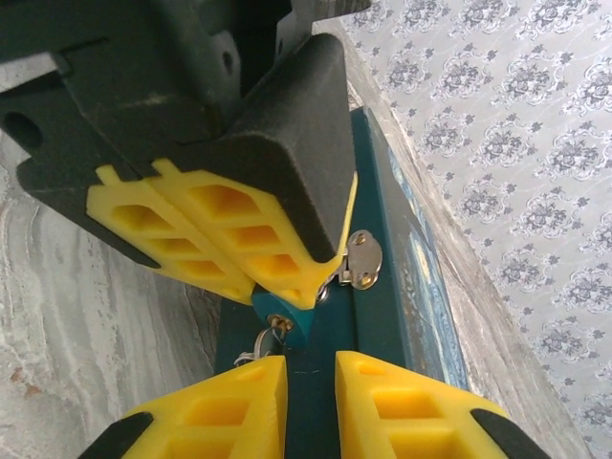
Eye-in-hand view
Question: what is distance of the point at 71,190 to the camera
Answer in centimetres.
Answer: approximately 6.5 centimetres

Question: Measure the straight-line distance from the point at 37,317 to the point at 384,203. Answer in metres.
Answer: approximately 0.139 metres

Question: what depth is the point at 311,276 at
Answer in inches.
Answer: approximately 3.5 inches

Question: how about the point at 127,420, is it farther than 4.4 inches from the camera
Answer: no

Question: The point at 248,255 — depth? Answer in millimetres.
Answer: approximately 81 millimetres

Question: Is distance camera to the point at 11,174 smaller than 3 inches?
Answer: no

